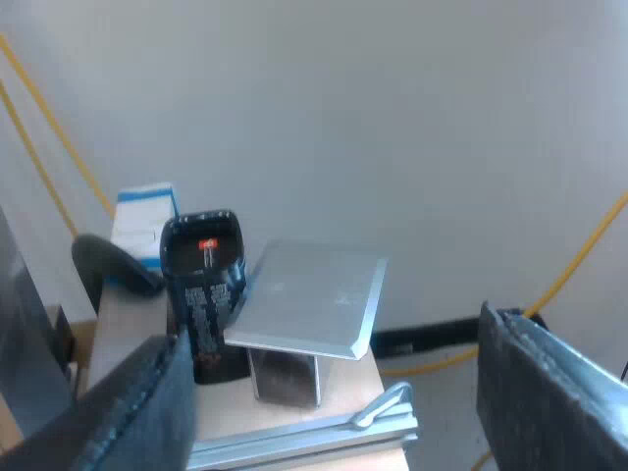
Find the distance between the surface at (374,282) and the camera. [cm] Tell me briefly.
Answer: The surface at (374,282) is at a depth of 62.7 centimetres.
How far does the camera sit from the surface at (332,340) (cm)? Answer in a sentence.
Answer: The distance from the camera to the surface at (332,340) is 56.4 centimetres.
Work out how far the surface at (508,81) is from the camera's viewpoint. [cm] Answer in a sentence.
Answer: From the viewpoint of this photo, the surface at (508,81) is 101.0 centimetres away.
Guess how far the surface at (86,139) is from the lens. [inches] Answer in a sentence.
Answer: The surface at (86,139) appears at a camera distance of 38.5 inches.
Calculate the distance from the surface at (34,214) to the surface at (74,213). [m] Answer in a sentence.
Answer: The actual distance between the surface at (34,214) and the surface at (74,213) is close to 0.063 metres.
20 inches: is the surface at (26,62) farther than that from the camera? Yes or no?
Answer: yes
